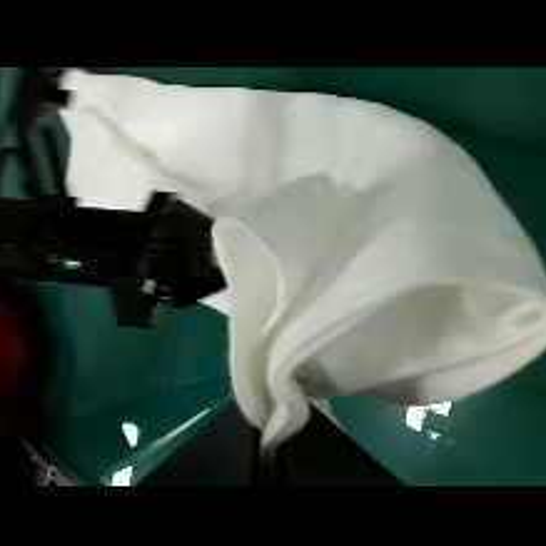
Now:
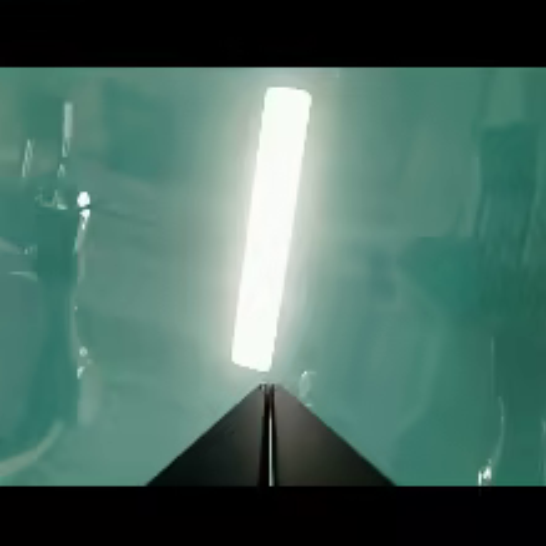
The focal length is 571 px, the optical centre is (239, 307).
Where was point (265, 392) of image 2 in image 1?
on the gripper
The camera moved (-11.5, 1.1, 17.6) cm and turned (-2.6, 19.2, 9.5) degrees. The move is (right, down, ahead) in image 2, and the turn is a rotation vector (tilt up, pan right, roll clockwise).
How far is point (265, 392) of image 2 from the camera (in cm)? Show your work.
Match in image 1: it moves with the camera, so can't triangulate
Estimated depth ≈ 16.0 cm
